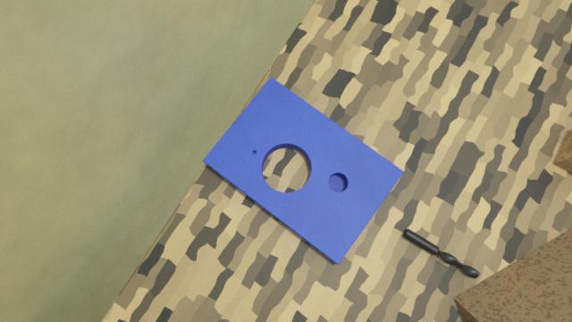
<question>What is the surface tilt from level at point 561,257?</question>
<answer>approx. 58 deg</answer>
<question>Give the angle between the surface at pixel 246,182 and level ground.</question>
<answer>approx. 0 deg</answer>
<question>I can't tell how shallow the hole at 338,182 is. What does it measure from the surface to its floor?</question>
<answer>approx. 1.4 cm</answer>
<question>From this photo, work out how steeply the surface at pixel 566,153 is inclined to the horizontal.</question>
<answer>approx. 90 deg</answer>
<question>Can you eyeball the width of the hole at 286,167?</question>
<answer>approx. 4.7 cm</answer>
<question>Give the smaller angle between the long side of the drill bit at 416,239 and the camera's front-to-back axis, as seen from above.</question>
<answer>approx. 57 deg</answer>
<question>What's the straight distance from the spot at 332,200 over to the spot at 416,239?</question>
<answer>approx. 8.6 cm</answer>
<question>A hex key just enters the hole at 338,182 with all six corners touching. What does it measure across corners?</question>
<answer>approx. 1.9 cm</answer>
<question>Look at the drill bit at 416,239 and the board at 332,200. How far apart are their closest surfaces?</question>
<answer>approx. 3.4 cm</answer>
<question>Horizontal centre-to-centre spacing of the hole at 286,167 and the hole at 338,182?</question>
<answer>approx. 5.0 cm</answer>
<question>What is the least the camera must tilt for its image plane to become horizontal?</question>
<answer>approx. 12 deg</answer>
